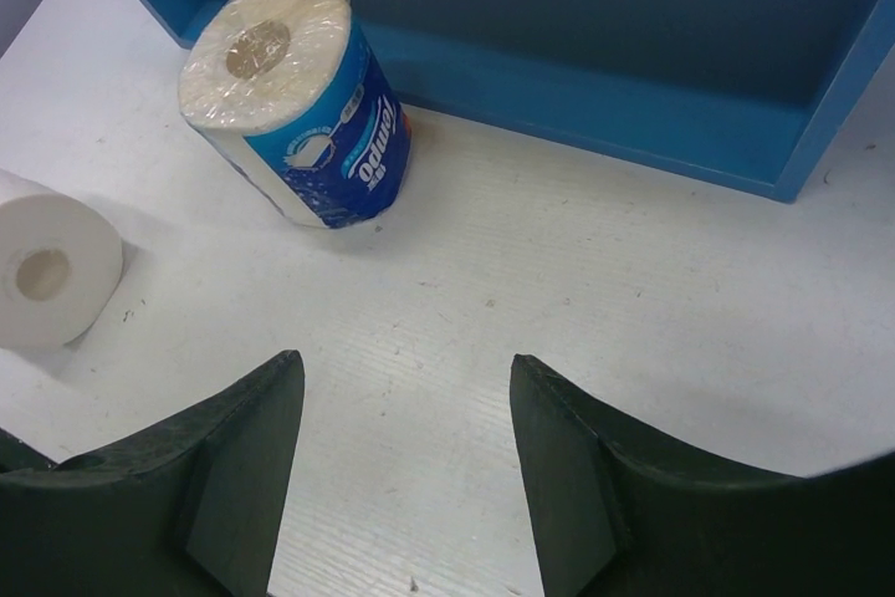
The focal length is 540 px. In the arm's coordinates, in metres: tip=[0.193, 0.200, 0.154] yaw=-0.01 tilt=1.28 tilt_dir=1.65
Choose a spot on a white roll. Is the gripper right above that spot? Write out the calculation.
White roll: pixel (8, 254)
Spot straight below the gripper: (497, 440)
Error right in the image ≈ -0.287 m
Error up in the image ≈ 0.114 m
Image right, in the arm's axes = (cos(yaw), sin(yaw)) = (cos(-0.01), sin(-0.01)) = (1.000, -0.010)
Image up, in the arm's axes = (-sin(yaw), cos(yaw)) = (0.010, 1.000)
Move = error right × image right + error up × image up = -0.287 × (1.000, -0.010) + 0.114 × (0.010, 1.000) = (-0.286, 0.117) m
Goal = tip + move = (0.193, 0.200) + (-0.286, 0.117) = (-0.093, 0.317) m
Length of the move = √((-0.286)² + 0.117²) = 0.309 m
Lined up (within 0.02 m)? 0.309 ≥ 0.02, so no
